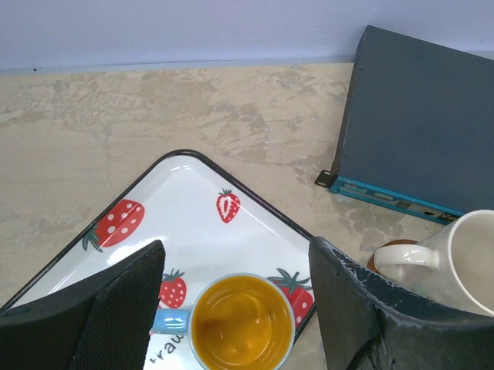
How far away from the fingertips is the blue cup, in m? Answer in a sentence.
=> The blue cup is located 0.253 metres from the end effector's fingertips.
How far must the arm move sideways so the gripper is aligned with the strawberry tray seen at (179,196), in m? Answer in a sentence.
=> Measured sideways from the fingers, the position of the strawberry tray is 0.091 metres to the left.
